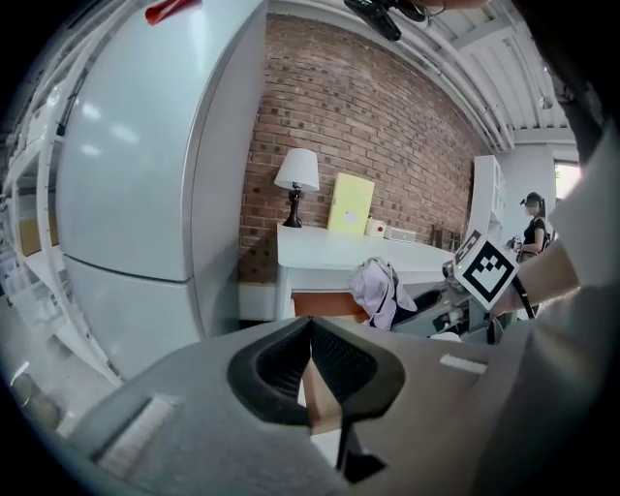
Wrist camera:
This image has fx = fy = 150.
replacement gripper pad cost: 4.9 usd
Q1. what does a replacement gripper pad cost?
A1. 4.9 usd

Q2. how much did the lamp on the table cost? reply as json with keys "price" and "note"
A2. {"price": null, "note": "can't tell the price from the photo"}

Q3. does the camera sit more than 100 centimetres from pixel (255, 236)
A3. No.

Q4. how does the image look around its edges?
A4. it's strongly curved by a fisheye lens, with dark corners.

Q5. Which is further into the scene, the white shade at pixel (298, 174) or the flat yellow board at pixel (354, 203)?
A5. The flat yellow board.

Q6. Which has the lower depth value, pixel (210, 331) or pixel (241, 341)?
A6. Pixel (241, 341).

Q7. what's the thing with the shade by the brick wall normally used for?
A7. lighting up a room

